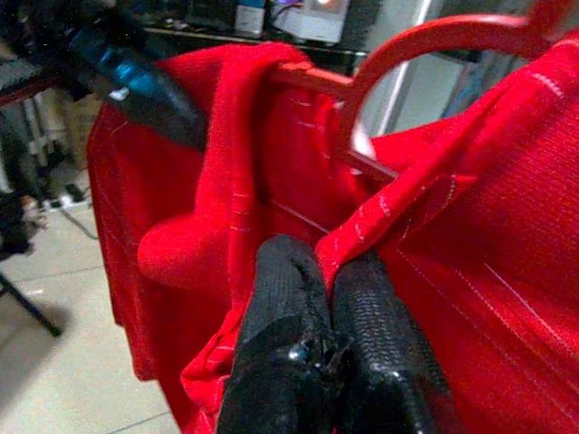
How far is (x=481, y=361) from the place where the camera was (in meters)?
0.094

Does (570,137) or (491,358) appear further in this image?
(491,358)

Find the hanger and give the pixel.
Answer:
[407,54]

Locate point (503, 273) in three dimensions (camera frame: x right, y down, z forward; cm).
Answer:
(4.9, 1.4, 8.3)

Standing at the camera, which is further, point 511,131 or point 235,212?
point 235,212

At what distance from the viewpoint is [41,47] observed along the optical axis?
17.8cm

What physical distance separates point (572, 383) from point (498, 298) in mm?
24

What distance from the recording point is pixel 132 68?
0.165 meters

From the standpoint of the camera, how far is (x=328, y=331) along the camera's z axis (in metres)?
0.061

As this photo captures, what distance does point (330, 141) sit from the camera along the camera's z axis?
125 mm

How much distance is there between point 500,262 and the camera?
0.267 ft

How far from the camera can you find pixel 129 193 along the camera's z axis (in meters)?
0.244

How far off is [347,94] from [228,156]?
58 millimetres

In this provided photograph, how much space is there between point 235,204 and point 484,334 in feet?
0.320

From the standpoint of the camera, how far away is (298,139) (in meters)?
0.134

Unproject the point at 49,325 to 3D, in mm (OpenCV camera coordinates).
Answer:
(-594, 276, 888)

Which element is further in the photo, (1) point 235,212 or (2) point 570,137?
(1) point 235,212

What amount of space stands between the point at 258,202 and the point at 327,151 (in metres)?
0.038
